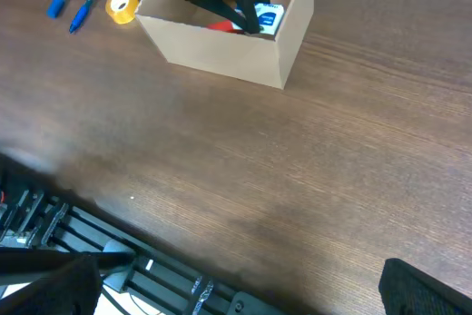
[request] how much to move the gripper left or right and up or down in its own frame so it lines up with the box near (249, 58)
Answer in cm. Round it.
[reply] Right: 1 cm, up: 4 cm.
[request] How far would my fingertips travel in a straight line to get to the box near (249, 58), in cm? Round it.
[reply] 33 cm.
